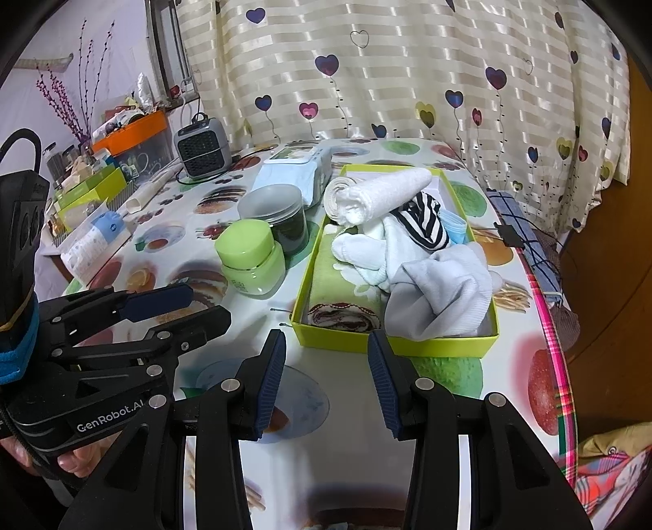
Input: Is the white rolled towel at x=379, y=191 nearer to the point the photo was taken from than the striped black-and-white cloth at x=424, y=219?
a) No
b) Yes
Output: b
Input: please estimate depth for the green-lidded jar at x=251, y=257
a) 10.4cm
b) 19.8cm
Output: b
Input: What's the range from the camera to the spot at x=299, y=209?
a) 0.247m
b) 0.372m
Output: a
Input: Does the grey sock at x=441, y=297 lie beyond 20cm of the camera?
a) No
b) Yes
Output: a
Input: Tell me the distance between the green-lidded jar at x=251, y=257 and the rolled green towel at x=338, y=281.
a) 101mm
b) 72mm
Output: b
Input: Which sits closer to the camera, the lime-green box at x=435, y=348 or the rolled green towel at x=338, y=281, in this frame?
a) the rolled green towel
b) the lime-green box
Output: b
